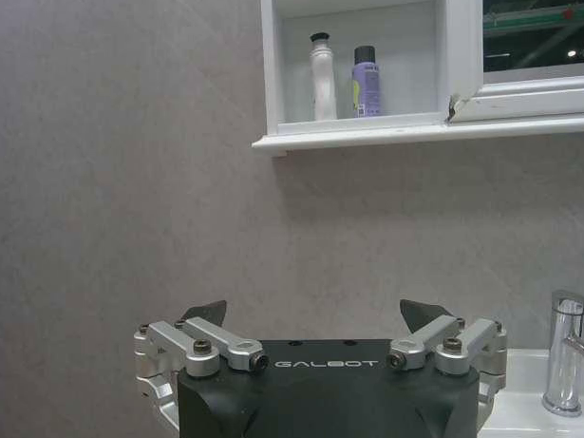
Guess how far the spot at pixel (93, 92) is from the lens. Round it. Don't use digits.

Seventy-three centimetres.

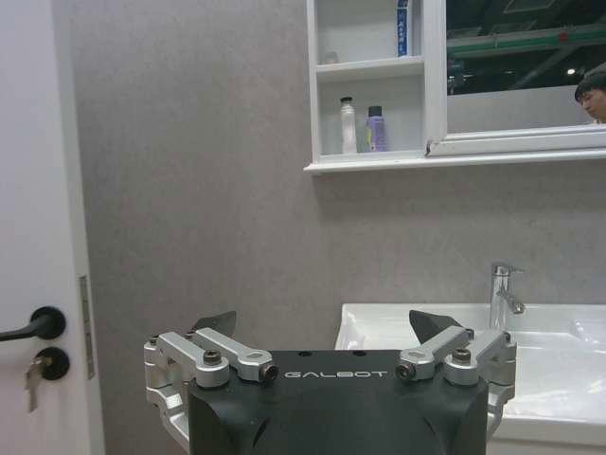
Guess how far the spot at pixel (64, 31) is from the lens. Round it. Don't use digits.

Fifty-one centimetres.

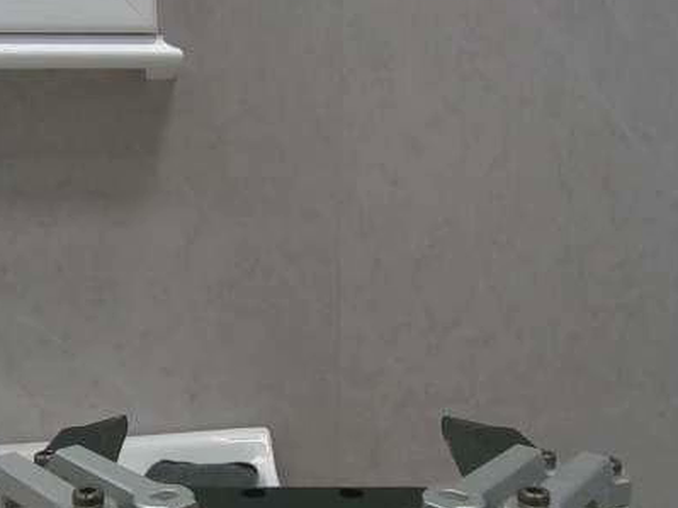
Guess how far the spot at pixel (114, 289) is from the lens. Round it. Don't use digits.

Sixty-three centimetres.

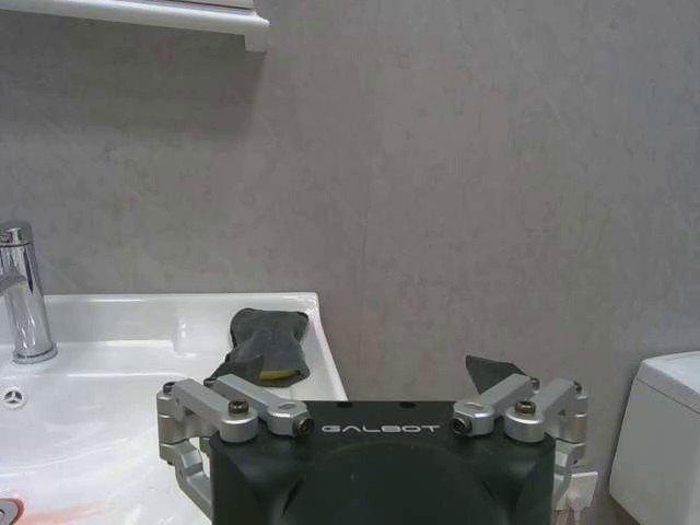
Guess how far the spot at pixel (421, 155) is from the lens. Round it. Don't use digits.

Sixty-seven centimetres.

